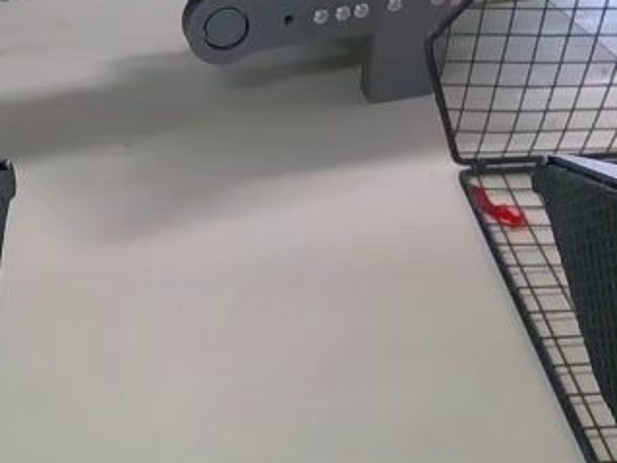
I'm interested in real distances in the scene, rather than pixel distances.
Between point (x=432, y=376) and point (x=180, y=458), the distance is 92 millimetres.
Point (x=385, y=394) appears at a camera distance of 276 millimetres.
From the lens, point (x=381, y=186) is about 363 millimetres away.
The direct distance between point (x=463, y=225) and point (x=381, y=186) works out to 41 millimetres.
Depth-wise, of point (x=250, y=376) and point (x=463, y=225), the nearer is point (x=250, y=376).
